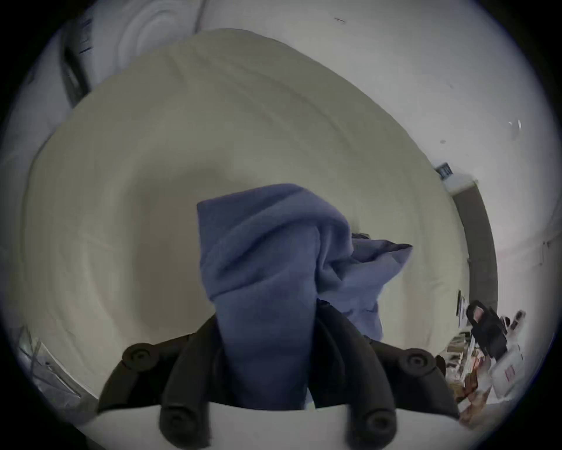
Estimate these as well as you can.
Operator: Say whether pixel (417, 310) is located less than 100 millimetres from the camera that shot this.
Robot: Nope.
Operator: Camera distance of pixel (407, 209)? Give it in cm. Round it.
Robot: 35 centimetres.
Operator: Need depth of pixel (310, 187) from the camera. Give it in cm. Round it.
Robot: 23 centimetres.
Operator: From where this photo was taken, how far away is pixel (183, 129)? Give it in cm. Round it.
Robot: 17 centimetres.
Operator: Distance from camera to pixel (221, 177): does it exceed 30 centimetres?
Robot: Nope.
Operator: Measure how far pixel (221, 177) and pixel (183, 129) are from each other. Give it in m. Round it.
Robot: 0.10 metres.
